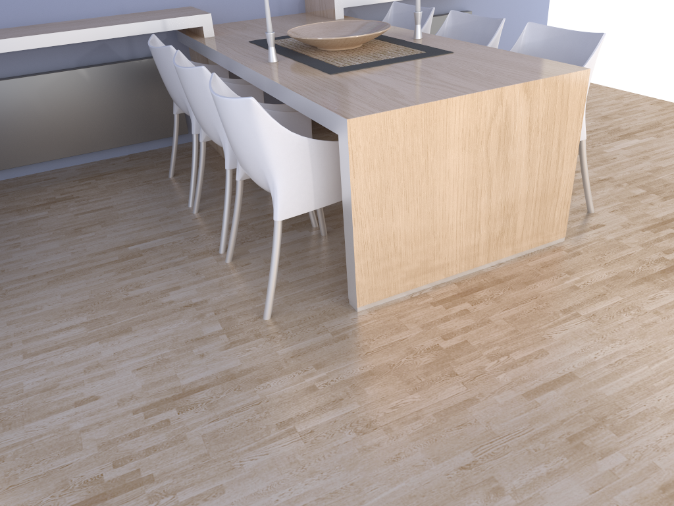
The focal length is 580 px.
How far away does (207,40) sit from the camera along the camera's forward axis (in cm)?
320

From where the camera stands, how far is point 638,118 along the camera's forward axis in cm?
381

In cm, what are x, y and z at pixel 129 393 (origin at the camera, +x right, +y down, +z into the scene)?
(-65, 44, 183)

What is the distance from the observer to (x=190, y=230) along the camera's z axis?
279 cm

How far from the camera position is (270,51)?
8.40 ft

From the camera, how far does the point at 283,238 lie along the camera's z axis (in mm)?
2672

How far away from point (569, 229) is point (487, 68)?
0.82 meters

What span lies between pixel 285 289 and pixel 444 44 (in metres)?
1.37

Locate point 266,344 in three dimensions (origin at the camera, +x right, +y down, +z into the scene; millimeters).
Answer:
(-240, 314, 1998)

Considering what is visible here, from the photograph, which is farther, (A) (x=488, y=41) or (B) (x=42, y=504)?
(A) (x=488, y=41)

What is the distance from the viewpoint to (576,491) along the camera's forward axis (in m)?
1.43

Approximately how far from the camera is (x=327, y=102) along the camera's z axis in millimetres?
1957

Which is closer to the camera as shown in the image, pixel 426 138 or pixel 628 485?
pixel 628 485

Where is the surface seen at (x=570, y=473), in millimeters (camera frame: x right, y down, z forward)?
(590, 555, 1473)

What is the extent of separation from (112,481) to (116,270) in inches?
45.8

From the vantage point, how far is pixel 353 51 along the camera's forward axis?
2669 mm

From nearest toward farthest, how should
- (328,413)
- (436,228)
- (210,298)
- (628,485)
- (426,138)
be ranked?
(628,485)
(328,413)
(426,138)
(436,228)
(210,298)

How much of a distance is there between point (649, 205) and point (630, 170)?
427 mm

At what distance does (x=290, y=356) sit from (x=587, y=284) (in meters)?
1.15

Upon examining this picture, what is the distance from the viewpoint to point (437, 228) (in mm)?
2133

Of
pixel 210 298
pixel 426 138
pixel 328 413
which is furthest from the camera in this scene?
pixel 210 298

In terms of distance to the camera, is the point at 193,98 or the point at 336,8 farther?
the point at 336,8

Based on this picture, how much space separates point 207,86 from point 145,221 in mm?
915
